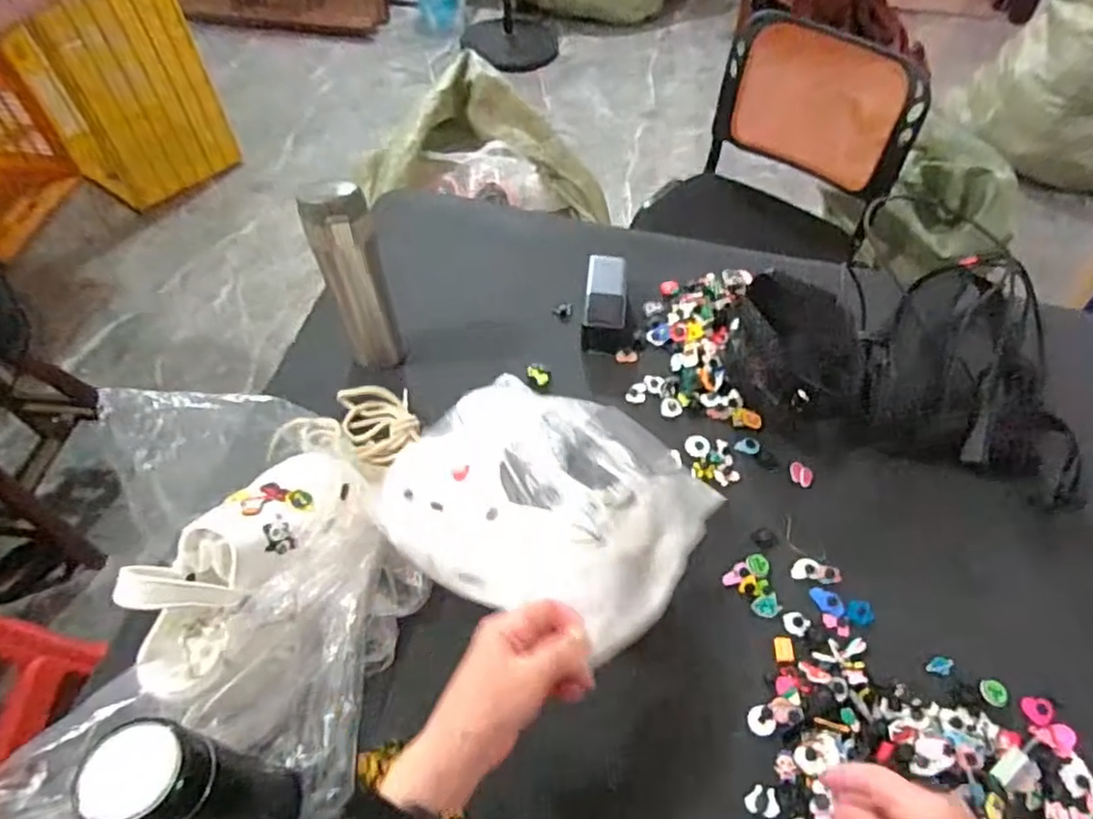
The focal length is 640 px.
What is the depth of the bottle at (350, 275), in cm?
70.4
